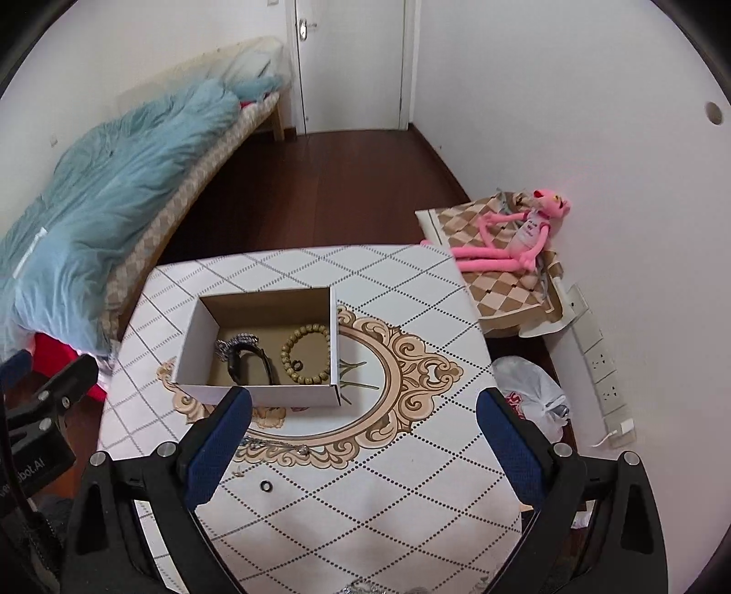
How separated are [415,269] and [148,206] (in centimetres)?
65.5

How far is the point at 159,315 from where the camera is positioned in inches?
15.21

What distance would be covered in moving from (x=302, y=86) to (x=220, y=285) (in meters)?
2.139

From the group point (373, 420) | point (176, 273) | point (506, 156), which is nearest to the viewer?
point (373, 420)

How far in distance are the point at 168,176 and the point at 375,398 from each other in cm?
78.8

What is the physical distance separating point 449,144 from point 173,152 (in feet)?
4.609

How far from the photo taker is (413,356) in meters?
0.351

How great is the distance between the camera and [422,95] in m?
1.601

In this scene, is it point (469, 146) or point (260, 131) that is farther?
point (260, 131)

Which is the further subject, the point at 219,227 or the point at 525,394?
the point at 219,227

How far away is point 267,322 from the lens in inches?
14.44

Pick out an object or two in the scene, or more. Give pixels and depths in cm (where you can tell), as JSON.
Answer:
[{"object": "thin silvery chain", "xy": [274, 446]}, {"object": "pink plush toy", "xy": [516, 238], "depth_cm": 71.6}, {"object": "black watch", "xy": [249, 366], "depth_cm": 33.9}, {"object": "checkered cushion", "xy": [503, 293], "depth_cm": 70.3}, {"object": "open cardboard box", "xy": [265, 395], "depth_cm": 27.3}, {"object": "white plastic bag", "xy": [530, 393], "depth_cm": 60.2}]

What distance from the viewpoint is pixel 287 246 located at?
115.0 cm

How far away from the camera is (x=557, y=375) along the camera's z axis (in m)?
0.700

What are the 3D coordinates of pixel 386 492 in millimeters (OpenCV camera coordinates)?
(24, 193, 254)

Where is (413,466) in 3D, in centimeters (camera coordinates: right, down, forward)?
(5.4, 16.9, 27.0)

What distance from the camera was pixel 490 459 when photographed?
26.8cm

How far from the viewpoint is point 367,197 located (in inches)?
54.19
